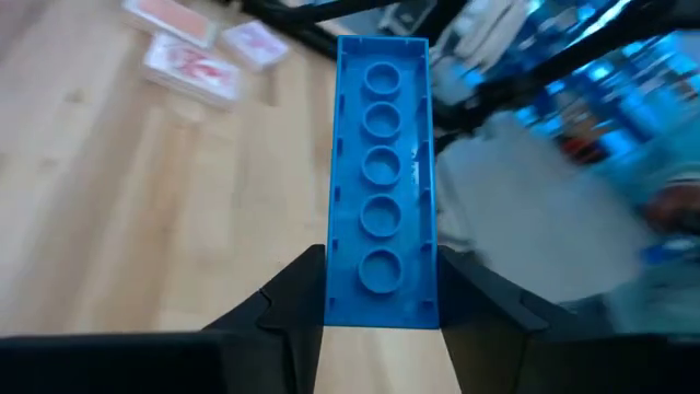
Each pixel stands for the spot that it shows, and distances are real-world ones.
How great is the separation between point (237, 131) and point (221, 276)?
17.7 cm

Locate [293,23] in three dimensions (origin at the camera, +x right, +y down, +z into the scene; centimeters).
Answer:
(-9.9, -29.8, 59.4)

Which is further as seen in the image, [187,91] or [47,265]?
[187,91]

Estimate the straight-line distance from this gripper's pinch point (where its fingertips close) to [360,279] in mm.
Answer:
12

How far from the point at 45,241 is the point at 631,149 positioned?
517.1 cm

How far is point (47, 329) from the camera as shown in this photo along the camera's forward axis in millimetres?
203

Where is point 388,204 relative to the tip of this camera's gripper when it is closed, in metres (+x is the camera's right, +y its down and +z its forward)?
(0.001, -0.018, 0.002)

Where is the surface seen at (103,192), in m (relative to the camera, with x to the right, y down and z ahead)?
(-0.190, -0.006, 0.268)

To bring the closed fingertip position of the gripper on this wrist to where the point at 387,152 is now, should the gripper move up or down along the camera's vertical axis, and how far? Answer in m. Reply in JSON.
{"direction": "up", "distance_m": 0.035}

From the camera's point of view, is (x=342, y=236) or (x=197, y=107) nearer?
(x=342, y=236)

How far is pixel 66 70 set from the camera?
0.311m

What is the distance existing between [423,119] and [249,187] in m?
0.268

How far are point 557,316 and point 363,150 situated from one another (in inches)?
2.92

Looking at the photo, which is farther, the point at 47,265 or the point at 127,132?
the point at 127,132

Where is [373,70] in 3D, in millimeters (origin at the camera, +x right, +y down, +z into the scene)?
(7, -46, 125)

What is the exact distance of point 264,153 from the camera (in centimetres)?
39.8

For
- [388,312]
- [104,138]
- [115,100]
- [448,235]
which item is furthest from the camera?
[448,235]

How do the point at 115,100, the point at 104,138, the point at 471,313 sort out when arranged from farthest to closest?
1. the point at 115,100
2. the point at 104,138
3. the point at 471,313

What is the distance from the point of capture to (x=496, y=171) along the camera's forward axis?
3.196 m

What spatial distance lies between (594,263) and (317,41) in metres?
3.497

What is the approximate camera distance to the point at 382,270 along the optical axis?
4.11 inches

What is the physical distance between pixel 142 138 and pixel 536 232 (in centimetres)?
306.3

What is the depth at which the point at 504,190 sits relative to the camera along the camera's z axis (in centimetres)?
302.8

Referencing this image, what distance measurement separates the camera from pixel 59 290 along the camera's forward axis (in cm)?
21.7

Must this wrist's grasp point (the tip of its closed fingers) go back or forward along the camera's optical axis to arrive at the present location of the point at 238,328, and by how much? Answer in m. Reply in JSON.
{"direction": "back", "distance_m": 0.051}

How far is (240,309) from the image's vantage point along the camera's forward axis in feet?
0.219

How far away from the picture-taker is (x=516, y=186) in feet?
10.586
